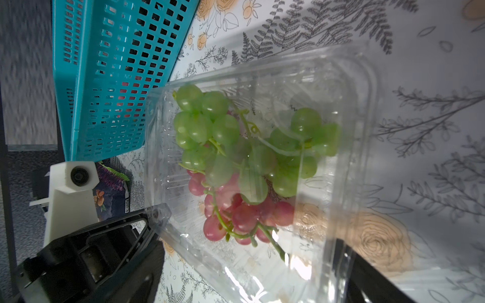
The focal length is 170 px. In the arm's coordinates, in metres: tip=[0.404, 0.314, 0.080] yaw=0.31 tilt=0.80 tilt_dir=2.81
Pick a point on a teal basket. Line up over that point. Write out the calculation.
Teal basket: pixel (134, 35)
Where the gripper would land: (286, 220)
Error right in the image ≈ -0.154 m
Error up in the image ≈ 0.168 m
Image right, in the arm's axes = (cos(yaw), sin(yaw)) = (cos(0.31), sin(0.31)) = (0.952, 0.305)
Image up, in the arm's axes = (-sin(yaw), cos(yaw)) = (-0.305, 0.952)
Move = error right × image right + error up × image up = -0.154 × (0.952, 0.305) + 0.168 × (-0.305, 0.952) = (-0.198, 0.113) m
New position = tip + move = (0.404, 0.314) + (-0.198, 0.113) = (0.206, 0.427) m
Length of the move = √((-0.198)² + 0.113²) = 0.228 m
Lined up before the move (within 0.02 m)? 0.228 ≥ 0.02, so no
